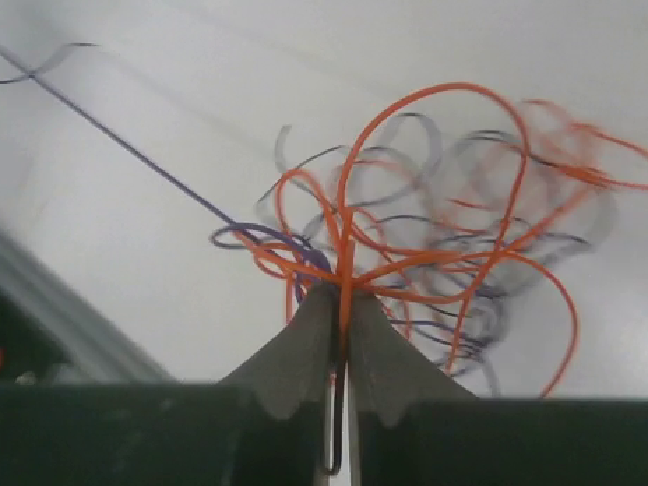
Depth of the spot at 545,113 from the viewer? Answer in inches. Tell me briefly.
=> Estimated at 12.8 inches.
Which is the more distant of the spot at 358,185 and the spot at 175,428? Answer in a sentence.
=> I think the spot at 358,185.
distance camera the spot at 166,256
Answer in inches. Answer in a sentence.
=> Its depth is about 17.2 inches.
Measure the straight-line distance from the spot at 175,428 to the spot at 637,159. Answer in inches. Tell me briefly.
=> About 13.2 inches.
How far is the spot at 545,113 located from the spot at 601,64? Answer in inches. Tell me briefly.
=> Best guess: 1.7 inches.
